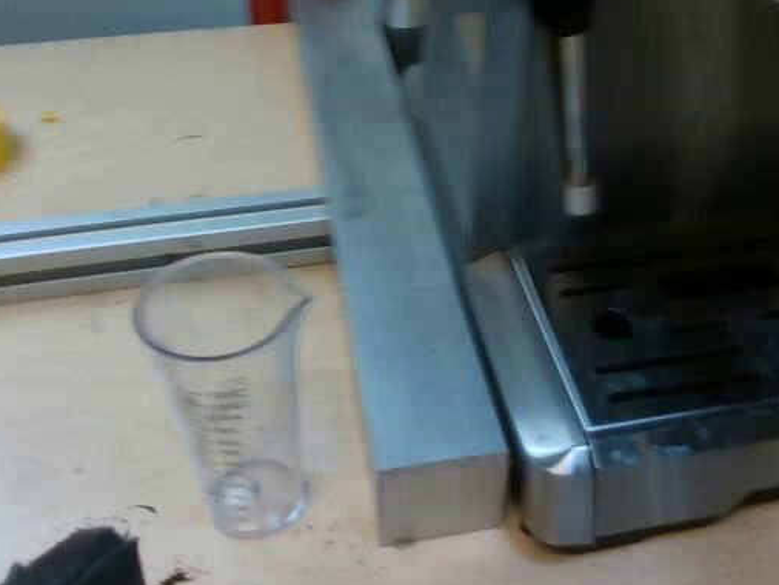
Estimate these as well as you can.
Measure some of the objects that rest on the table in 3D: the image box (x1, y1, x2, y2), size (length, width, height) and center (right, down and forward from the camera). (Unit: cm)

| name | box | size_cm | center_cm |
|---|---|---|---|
| clear plastic measuring cup | [132, 252, 311, 537] | [5.2, 5.0, 11.2] | [-5.5, 4.6, 35.8] |

